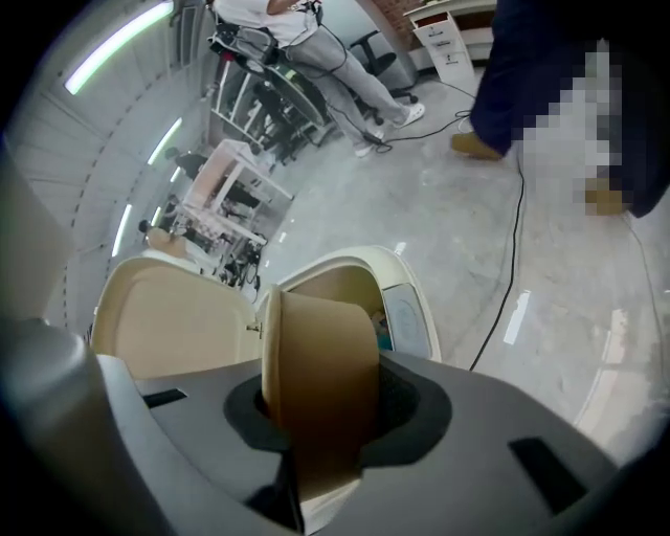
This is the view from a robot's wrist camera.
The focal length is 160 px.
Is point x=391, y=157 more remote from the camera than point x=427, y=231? Yes.
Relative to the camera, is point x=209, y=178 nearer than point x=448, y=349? No.
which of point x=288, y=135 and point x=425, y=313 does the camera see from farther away Point x=288, y=135.
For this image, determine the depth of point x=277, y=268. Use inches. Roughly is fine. 42in.
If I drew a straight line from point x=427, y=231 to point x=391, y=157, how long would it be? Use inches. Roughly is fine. 22in.
